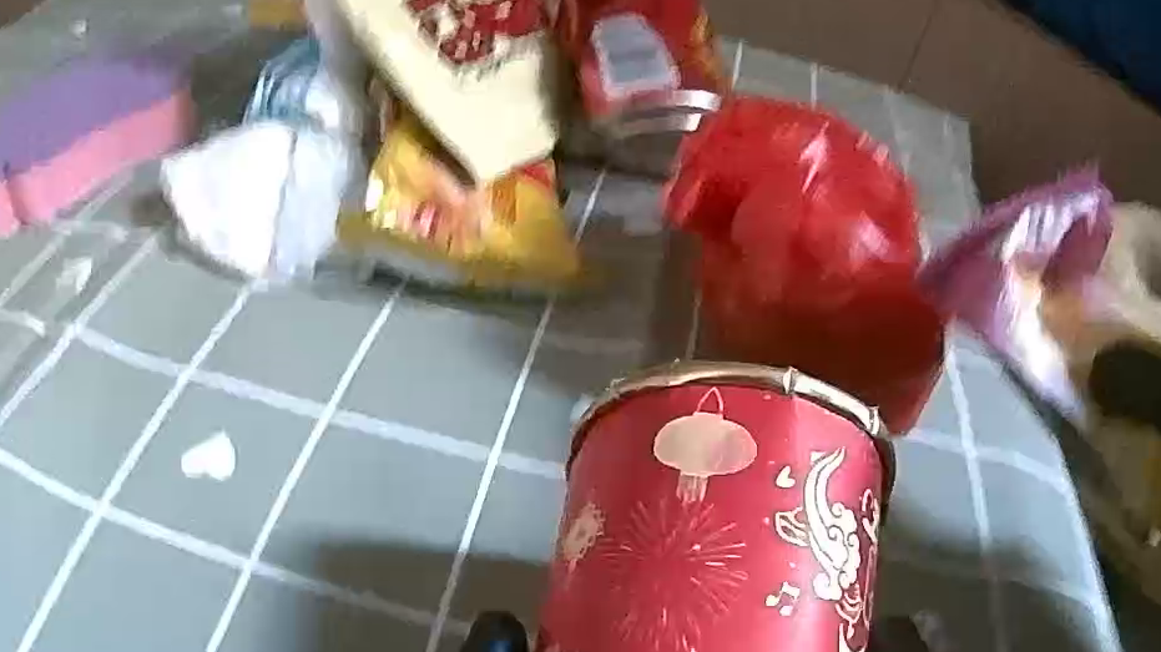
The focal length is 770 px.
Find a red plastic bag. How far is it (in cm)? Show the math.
Location: (802, 233)
Endpoints: (665, 190), (949, 309)
Size in pixels = sqrt((949 - 665)^2 + (309 - 190)^2) = 308 px
Physical size ≈ 7.9 cm
Distance from the camera = focal length * physical size / size in pixels = 770 * 7.9 / 308 = 19.8 cm
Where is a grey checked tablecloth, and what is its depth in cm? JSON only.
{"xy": [127, 458], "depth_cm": 15.7}
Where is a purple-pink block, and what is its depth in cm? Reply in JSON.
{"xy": [77, 134], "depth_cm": 19.8}
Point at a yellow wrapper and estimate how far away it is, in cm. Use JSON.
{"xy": [464, 221], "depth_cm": 21.6}
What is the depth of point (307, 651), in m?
0.144
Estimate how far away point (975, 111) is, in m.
0.466
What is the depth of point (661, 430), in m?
0.107
